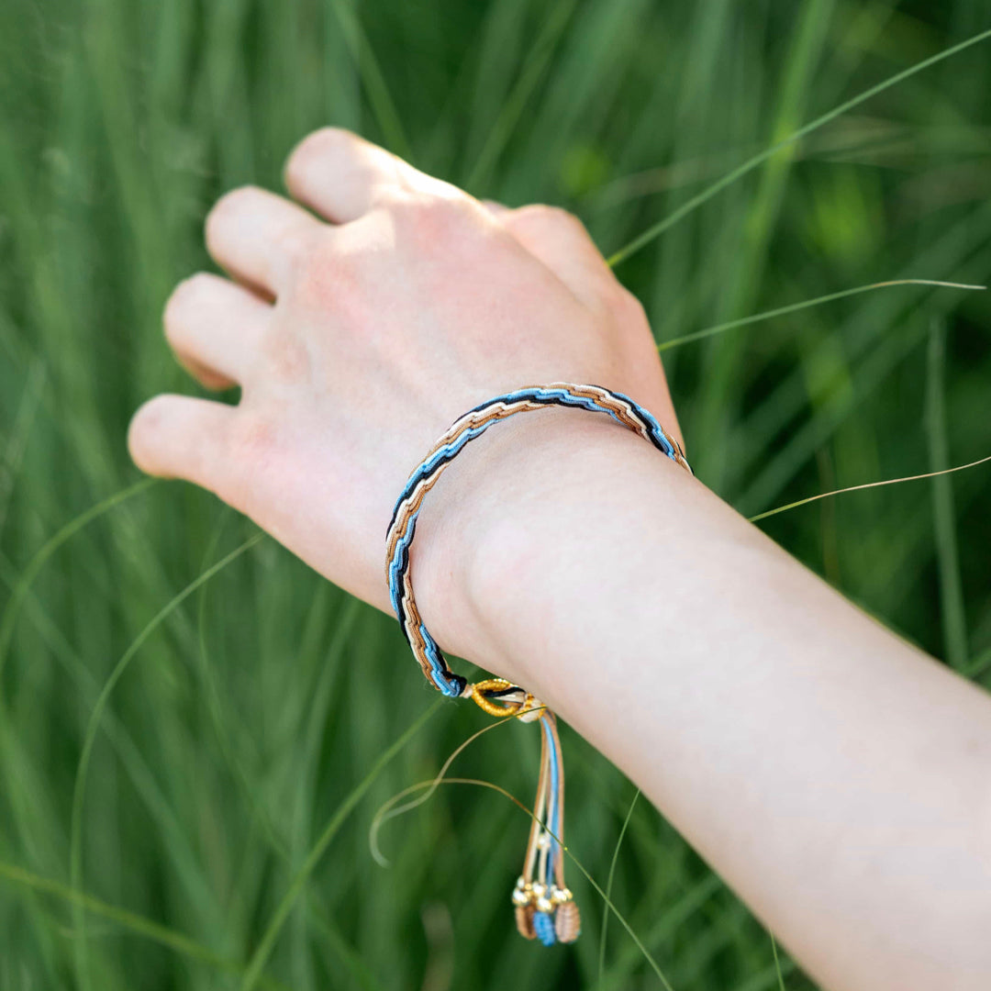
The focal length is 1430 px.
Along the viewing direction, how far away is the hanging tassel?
~26.8 centimeters.
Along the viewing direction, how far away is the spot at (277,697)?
~38.7 centimeters.
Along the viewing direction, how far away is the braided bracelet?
~26.0 centimeters.
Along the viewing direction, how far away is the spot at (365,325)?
~29.5 centimeters.
